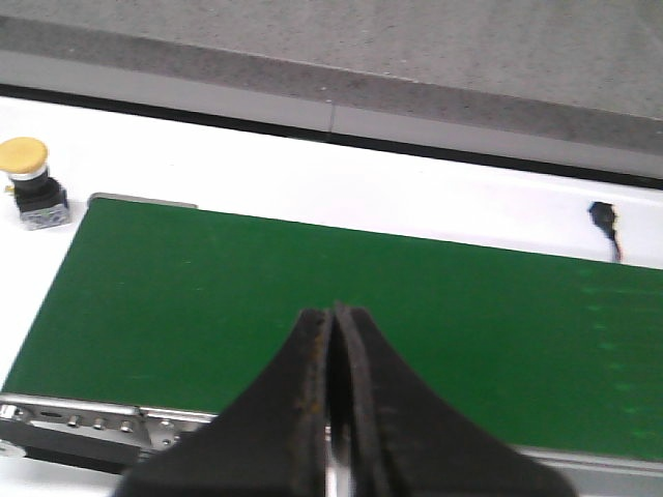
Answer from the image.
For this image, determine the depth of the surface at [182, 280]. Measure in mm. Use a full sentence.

The surface at [182, 280] appears at a camera distance of 340 millimetres.

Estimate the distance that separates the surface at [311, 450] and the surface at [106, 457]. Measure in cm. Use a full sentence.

A straight line from the surface at [311, 450] to the surface at [106, 457] would be 26.4 centimetres long.

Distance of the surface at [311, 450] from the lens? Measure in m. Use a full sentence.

Seen from the camera, the surface at [311, 450] lies at a depth of 0.064 metres.

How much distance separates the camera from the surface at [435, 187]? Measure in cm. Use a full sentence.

In camera coordinates, the surface at [435, 187] has a depth of 53.4 centimetres.

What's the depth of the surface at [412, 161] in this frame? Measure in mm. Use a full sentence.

From the lens, the surface at [412, 161] is about 558 millimetres away.

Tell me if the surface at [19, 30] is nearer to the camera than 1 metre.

Yes

